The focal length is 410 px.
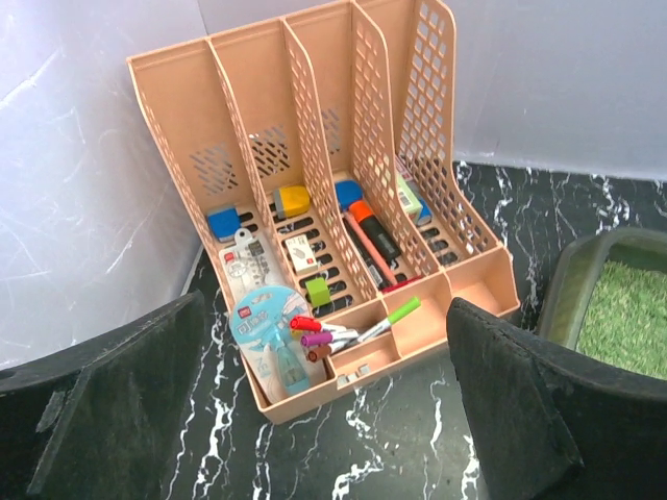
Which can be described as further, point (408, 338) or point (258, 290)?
point (408, 338)

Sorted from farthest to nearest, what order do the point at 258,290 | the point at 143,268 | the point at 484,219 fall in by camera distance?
the point at 484,219 > the point at 143,268 > the point at 258,290

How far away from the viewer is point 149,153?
1.552 ft

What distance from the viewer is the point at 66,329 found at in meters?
0.377

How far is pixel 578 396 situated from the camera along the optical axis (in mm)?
69

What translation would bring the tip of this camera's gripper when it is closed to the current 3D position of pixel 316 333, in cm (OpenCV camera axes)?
(-0.8, 6.3, 26.4)

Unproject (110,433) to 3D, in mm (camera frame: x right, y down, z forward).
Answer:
(-47, 40, 88)

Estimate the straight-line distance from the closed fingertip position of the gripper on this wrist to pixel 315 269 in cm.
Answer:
41.4

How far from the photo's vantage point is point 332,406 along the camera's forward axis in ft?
1.570

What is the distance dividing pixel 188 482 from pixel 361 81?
0.501 meters

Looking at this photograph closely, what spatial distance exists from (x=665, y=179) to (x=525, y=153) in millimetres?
216

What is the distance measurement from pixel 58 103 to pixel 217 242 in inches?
11.33

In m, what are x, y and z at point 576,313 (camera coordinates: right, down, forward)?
(0.264, 0.063, 0.426)

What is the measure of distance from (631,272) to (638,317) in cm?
5.9

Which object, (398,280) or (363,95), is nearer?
(363,95)

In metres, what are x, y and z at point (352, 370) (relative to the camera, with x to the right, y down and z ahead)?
(0.032, 0.139, 0.484)

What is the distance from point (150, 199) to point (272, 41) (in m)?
0.230

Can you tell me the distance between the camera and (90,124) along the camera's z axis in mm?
374

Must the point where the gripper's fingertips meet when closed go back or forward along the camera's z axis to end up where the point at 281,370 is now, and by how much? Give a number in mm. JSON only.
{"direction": "forward", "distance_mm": 277}

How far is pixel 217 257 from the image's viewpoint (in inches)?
20.82

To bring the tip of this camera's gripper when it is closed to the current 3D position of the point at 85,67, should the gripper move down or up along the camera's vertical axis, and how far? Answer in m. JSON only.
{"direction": "up", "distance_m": 0.184}

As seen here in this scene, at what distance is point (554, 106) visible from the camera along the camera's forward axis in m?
0.586

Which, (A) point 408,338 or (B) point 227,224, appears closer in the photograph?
(A) point 408,338

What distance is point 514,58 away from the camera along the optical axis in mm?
541

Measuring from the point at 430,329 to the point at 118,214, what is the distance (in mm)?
377

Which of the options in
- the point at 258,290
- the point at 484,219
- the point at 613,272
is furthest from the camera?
the point at 484,219

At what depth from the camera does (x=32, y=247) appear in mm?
329
